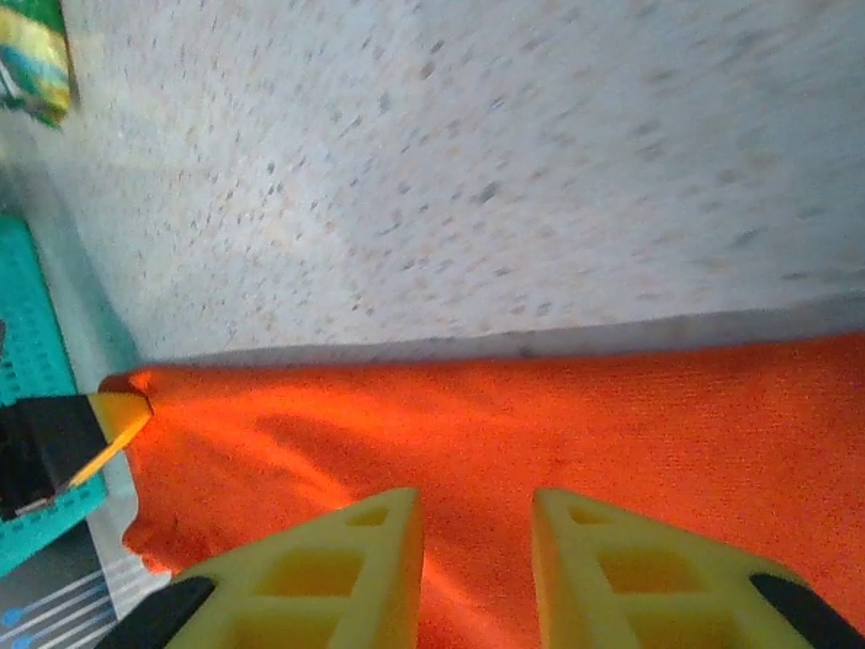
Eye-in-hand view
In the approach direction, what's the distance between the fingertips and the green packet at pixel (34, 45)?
I'd say 11.3 inches.
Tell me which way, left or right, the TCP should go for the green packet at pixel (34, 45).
My answer: left.
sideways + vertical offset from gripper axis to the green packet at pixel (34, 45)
It's 9.9 inches left and 2.5 inches up in the gripper's frame.
